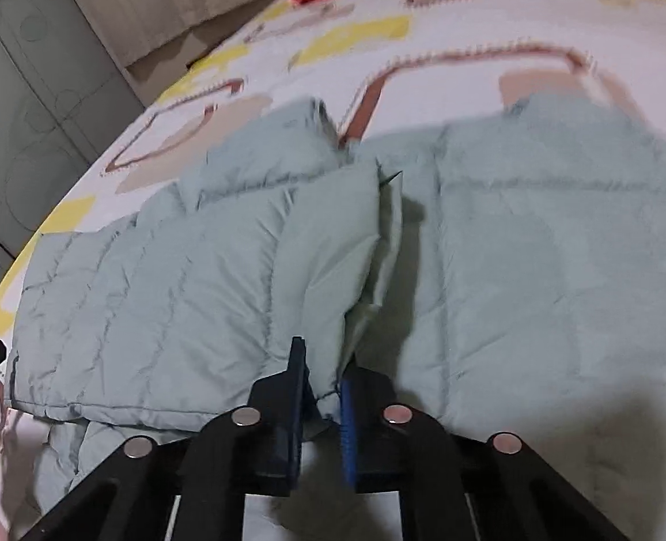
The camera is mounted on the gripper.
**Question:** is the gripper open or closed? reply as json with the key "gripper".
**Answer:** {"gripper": "open"}

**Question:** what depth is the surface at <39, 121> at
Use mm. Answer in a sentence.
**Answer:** From the lens, the surface at <39, 121> is about 1313 millimetres away.

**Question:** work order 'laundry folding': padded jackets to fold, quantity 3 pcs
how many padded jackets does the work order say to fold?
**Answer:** the work order says to fold 3 pcs.

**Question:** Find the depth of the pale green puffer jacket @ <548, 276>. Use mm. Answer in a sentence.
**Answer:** The range from the camera to the pale green puffer jacket @ <548, 276> is 133 millimetres.

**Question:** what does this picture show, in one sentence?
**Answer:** it shows a black two-fingered gripper at the folded edge of a pale grey-green quilted garment lying on a patterned sheet.

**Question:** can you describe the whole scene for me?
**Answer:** a pale grey-green quilted garment is spread out on a patterned sheet, with part of it folded over. two black gripper fingers reach in from the bottom of the view, right at the folded edge. the sheet is white with yellow, tan and brown shapes, and there's a grey panel off to the upper left.

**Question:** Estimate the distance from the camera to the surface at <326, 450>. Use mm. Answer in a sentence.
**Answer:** Looking through the camera, the surface at <326, 450> is about 113 millimetres away.

